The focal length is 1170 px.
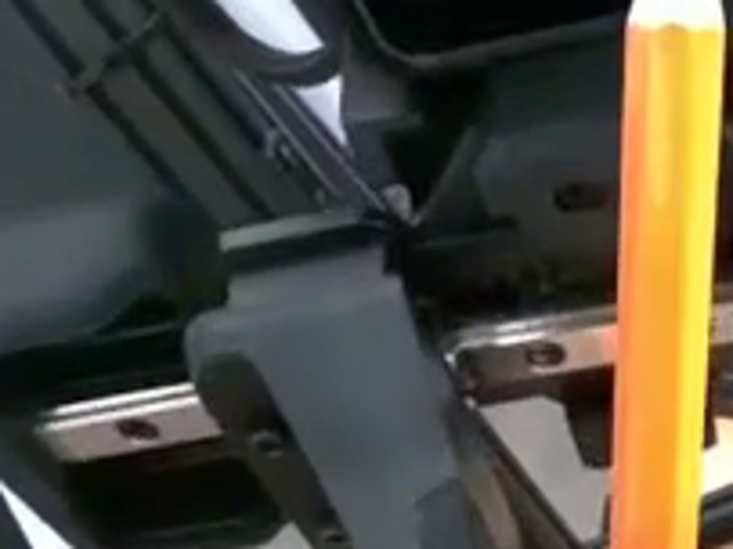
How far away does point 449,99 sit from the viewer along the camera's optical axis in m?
0.151

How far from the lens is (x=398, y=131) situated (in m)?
0.154

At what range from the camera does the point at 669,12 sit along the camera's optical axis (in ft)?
0.291

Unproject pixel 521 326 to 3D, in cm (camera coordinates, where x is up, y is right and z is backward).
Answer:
(-0.7, 2.0, -14.5)

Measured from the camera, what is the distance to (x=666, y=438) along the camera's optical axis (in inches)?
3.65

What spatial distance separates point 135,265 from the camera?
0.137 meters

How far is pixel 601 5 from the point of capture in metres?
0.140

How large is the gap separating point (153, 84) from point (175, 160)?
26 millimetres

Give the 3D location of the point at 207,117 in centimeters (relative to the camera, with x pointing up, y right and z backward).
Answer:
(5.3, -5.2, -42.8)

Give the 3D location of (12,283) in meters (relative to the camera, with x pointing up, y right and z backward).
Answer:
(-0.002, -0.039, -0.139)

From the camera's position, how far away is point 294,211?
436 millimetres

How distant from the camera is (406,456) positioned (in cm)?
13.1

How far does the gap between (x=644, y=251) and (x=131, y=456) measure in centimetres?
8.4

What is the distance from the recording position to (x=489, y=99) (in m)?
0.145
